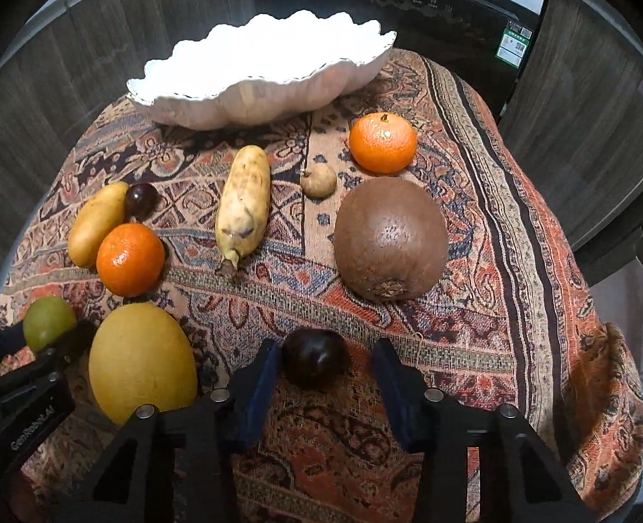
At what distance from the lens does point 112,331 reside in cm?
8.1

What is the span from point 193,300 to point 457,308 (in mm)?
148

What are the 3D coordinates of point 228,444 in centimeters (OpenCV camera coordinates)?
(-2.8, 5.3, 6.0)

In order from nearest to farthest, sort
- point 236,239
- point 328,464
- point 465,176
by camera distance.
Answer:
point 328,464, point 236,239, point 465,176

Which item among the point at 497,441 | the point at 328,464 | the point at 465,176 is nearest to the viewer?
the point at 497,441

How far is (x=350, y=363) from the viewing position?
0.384 feet

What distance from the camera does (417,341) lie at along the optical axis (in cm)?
12.3

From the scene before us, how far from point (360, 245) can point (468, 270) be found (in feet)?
0.261

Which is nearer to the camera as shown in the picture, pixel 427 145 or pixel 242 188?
pixel 242 188

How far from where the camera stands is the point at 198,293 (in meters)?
0.138

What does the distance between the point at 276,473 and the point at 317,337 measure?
7.2 centimetres

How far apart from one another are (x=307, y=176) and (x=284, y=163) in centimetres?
4.1

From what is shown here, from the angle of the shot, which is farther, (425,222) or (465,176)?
(465,176)

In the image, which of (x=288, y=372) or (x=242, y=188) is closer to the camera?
(x=288, y=372)

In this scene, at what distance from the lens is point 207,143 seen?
0.669 ft

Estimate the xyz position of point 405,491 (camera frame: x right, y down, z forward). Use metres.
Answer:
(0.041, 0.111, 0.086)

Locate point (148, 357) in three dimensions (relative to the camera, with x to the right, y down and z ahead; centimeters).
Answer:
(-6.7, 3.6, 8.0)

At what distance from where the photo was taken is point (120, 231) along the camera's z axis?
12.0cm

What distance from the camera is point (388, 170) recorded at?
0.167 m

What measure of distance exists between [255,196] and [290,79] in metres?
0.087

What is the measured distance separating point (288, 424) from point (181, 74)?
1.251ft

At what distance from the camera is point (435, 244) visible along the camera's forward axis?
0.345ft

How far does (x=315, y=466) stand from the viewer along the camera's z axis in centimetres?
9.5
